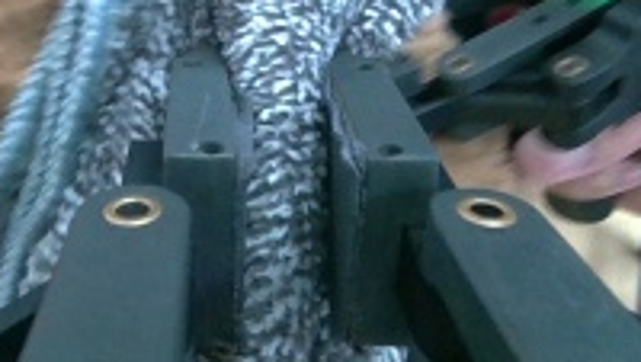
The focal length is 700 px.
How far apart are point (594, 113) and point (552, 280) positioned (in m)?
0.10

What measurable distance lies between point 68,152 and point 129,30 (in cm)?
2.4

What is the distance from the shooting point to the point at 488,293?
6.7 centimetres

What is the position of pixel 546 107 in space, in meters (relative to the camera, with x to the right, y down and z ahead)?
(0.048, -0.016, 0.157)

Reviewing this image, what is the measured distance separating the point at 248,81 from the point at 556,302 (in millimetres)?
52

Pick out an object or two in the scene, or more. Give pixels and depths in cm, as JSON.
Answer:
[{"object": "cloth", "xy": [277, 56], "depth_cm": 10.1}]

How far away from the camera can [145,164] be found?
3.59 inches

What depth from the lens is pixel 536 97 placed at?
0.16m

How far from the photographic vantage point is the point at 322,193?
0.326 feet

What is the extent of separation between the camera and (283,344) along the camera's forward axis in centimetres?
9.5

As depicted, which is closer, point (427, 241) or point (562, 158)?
point (427, 241)

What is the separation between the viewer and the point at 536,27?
0.519ft

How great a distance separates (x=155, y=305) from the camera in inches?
2.44

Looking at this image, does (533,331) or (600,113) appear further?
(600,113)

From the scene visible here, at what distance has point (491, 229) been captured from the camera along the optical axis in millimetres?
77

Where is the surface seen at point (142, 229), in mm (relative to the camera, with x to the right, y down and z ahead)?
(-19, 5, 72)

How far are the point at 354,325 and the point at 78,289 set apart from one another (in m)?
0.04

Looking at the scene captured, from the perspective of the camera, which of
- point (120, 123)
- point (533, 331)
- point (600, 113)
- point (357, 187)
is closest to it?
point (533, 331)
